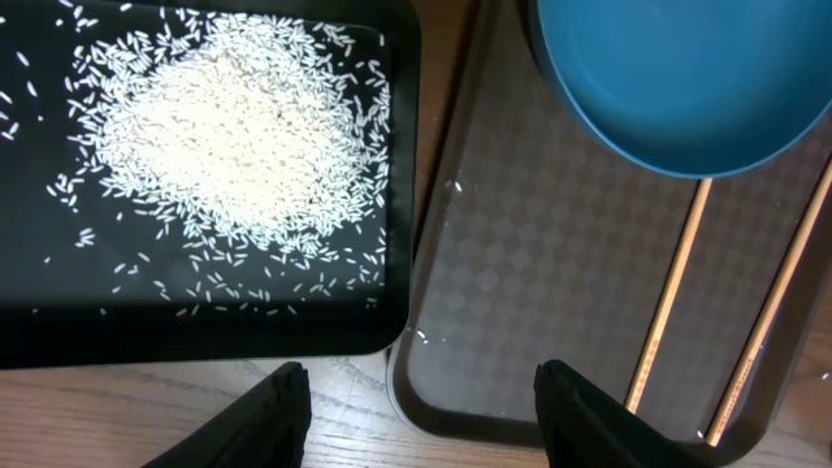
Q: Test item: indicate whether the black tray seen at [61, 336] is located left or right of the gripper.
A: Left
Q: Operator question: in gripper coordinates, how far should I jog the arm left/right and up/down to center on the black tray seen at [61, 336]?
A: Left 19.1 centimetres and down 7.5 centimetres
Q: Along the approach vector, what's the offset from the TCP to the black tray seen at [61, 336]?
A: 10.5 centimetres
